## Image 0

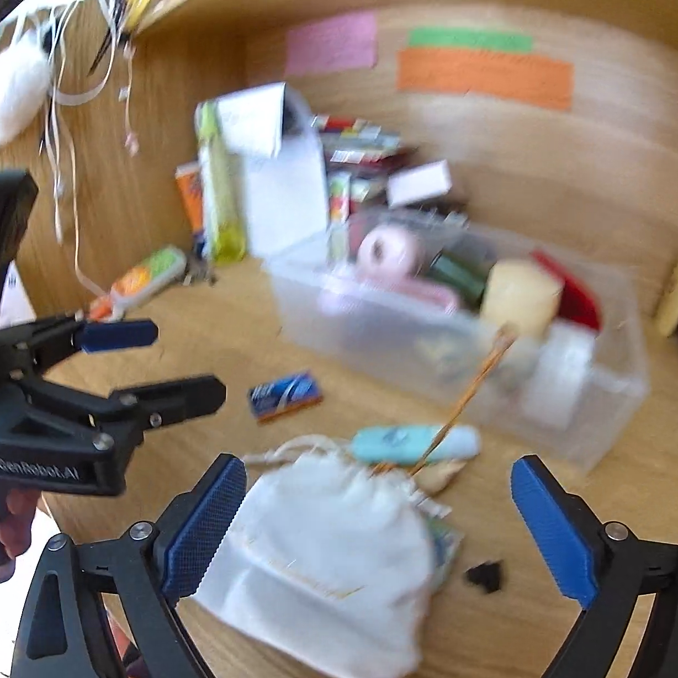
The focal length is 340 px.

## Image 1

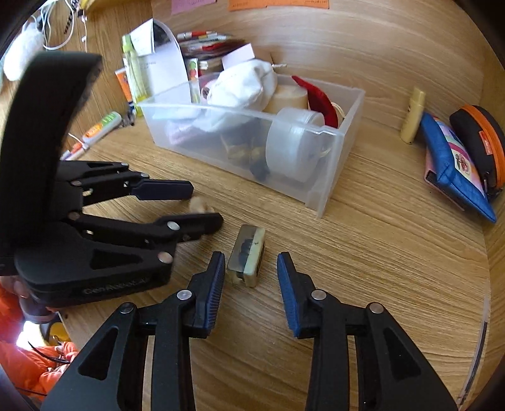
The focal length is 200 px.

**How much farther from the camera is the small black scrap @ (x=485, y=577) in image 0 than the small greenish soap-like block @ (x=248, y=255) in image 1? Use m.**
0.023 m

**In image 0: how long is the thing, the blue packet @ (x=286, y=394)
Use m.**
0.049 m

